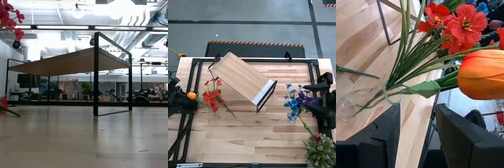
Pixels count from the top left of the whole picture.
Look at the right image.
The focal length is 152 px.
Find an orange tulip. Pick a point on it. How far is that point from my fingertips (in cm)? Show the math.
Where the fingertips would meet: at (420, 111), depth ≈ 11.0 cm
Orange tulip: at (498, 75), depth ≈ 7.9 cm
Ahead = object depth − fingertip depth = 7.9 − 11.0 = -3.1 cm
Right of the fingertips ≈ 3.9 cm
Down from the fingertips ≈ -2.5 cm
Straight-line distance = √(ahead² + right² + down²) = √((-3.1)² + 3.9² + (-2.5)²) = 5.6 cm
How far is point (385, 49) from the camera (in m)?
0.49
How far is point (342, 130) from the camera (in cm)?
31.5
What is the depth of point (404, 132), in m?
0.46
